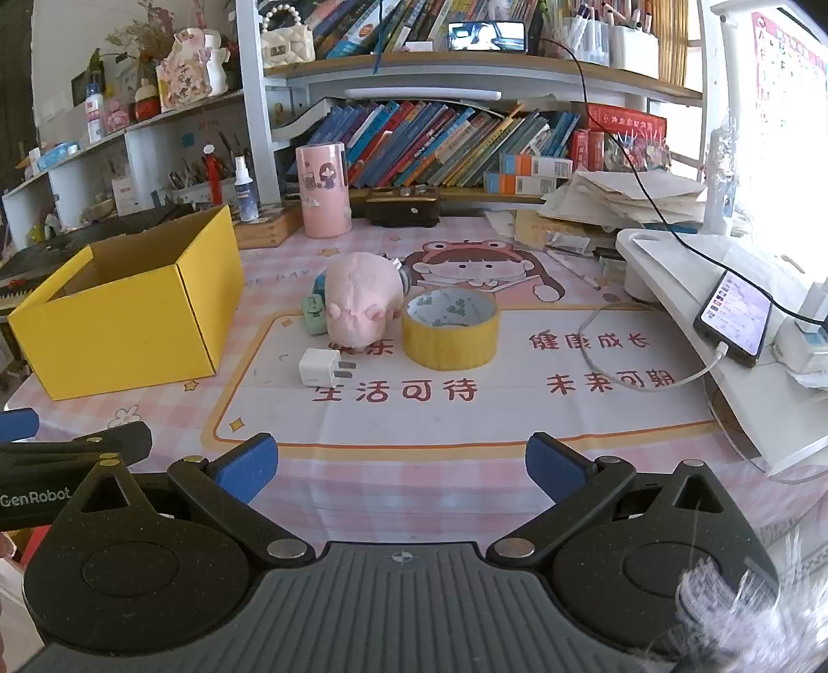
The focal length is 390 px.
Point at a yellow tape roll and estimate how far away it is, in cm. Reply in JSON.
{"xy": [461, 314], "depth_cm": 38.5}
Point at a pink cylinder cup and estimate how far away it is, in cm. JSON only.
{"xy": [323, 174], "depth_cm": 57.7}
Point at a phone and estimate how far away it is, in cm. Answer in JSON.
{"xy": [470, 35], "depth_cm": 54.3}
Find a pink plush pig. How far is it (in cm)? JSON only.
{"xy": [363, 283], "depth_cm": 33.8}
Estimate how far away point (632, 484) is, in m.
0.075
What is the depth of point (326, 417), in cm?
29.5
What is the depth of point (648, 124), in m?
0.625
